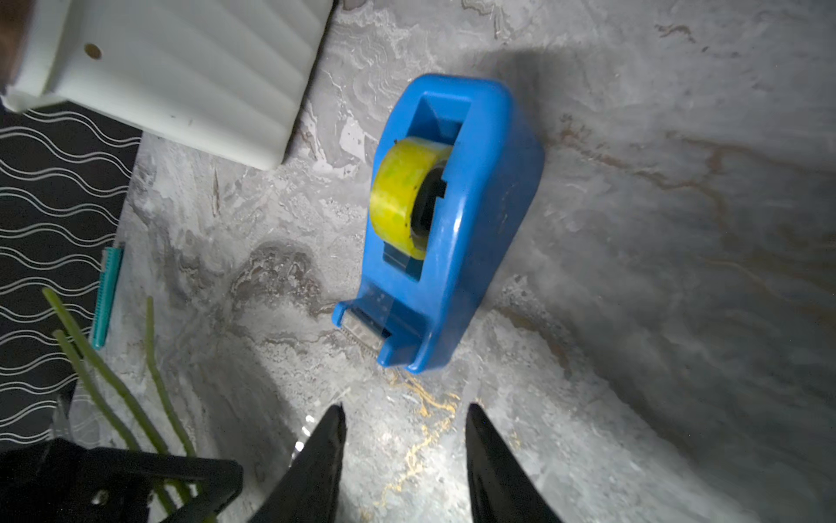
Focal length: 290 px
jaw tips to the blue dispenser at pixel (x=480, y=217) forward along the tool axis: 0.039 m.
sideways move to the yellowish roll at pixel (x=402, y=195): Left by 0.002 m.
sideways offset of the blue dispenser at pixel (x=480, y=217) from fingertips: Right by 0.026 m.
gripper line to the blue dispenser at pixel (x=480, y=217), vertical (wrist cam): Up by 0.052 m.
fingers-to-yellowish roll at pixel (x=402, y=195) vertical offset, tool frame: Up by 0.060 m.
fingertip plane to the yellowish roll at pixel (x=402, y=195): 0.036 m.
